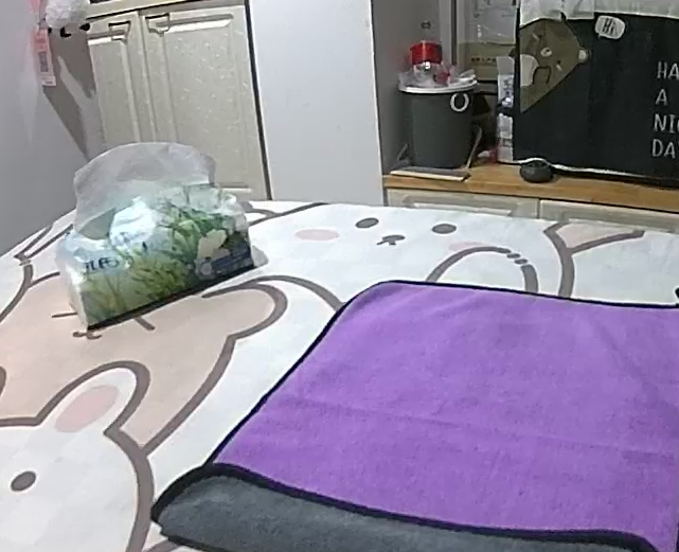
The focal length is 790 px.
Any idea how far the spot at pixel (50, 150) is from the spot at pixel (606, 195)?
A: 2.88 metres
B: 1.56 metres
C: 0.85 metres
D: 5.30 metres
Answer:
B
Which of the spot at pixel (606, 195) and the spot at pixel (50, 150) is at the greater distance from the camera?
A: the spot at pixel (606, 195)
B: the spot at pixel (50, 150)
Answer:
A
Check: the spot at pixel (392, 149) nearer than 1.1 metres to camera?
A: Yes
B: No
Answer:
B
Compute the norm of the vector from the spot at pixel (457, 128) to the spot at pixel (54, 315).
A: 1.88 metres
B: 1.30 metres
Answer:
A
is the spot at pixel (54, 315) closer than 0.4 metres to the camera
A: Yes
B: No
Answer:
B
